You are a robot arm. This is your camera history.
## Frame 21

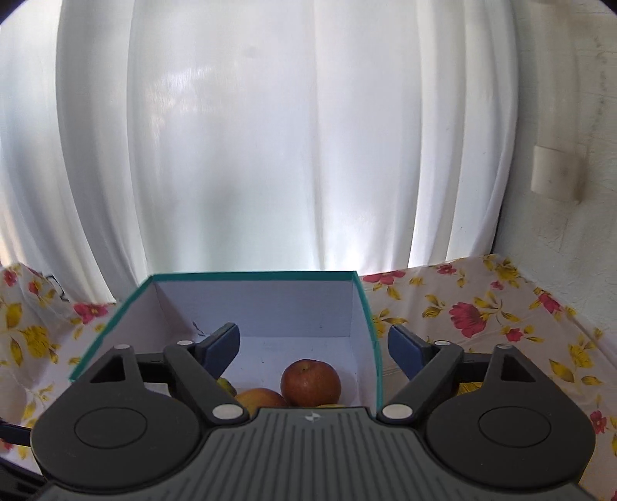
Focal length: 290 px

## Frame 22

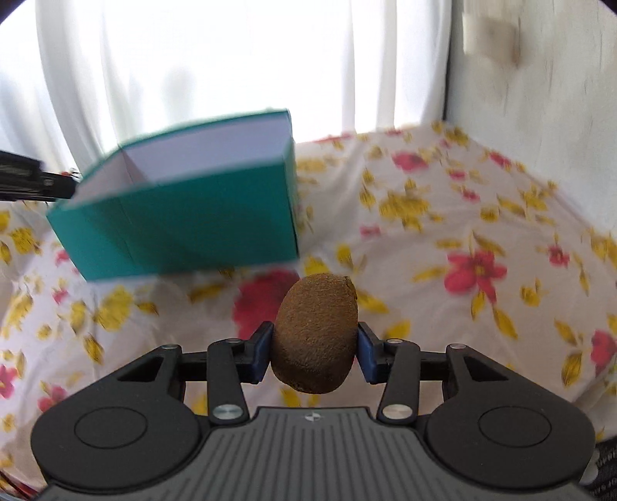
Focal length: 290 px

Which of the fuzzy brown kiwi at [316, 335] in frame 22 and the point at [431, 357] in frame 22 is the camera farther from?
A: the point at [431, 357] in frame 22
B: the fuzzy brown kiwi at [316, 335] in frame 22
B
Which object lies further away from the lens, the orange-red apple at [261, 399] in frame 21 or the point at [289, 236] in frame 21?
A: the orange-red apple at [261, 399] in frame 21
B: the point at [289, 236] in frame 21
B
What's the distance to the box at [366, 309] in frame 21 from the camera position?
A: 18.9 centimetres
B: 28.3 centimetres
B
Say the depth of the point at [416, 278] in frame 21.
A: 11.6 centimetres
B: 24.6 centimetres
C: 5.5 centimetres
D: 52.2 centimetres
D
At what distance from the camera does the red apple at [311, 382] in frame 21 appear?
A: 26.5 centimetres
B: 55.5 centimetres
A
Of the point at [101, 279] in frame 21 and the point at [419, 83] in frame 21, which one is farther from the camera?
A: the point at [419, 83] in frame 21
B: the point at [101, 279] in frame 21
B
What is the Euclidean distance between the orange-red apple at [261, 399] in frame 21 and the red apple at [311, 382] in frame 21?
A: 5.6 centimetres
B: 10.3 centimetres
A
